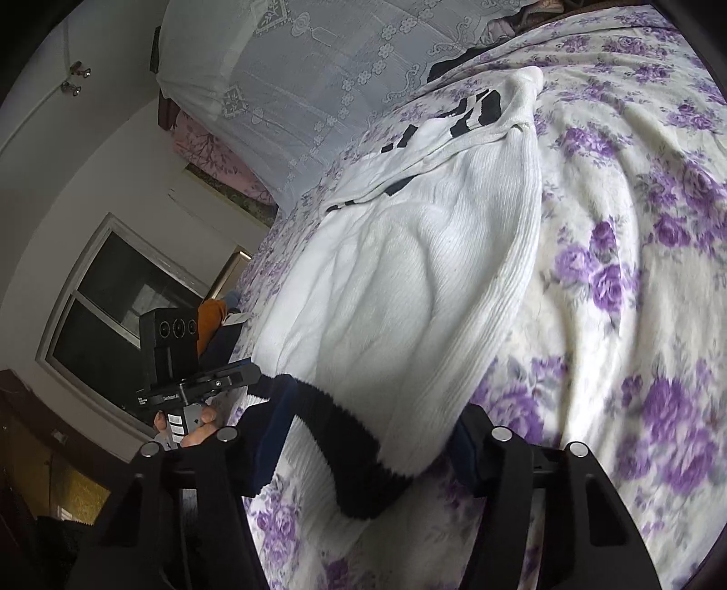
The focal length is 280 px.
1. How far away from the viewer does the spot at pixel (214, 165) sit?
145.1 cm
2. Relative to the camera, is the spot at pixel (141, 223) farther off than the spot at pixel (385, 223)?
Yes
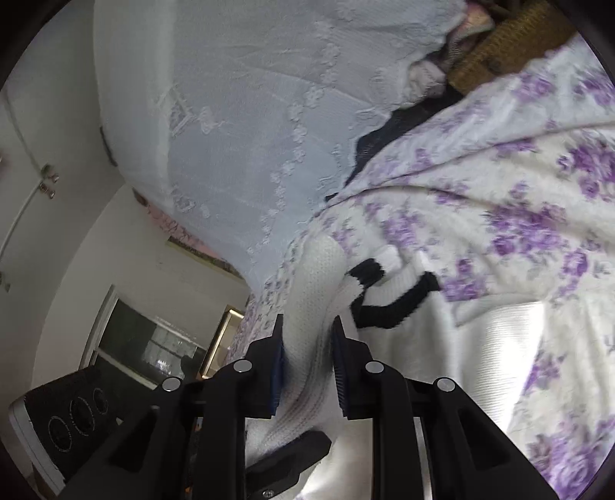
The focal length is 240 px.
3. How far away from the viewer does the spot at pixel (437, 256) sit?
19.3 cm
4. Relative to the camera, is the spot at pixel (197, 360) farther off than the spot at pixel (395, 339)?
Yes
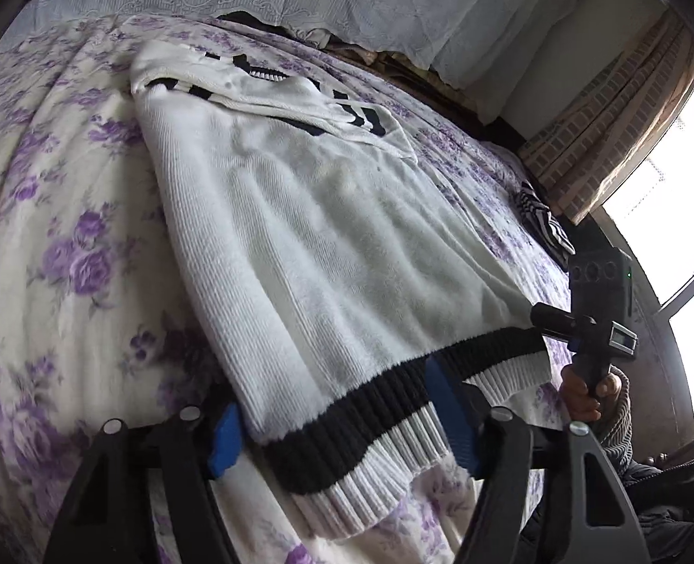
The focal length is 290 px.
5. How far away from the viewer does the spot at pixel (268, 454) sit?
8.4 cm
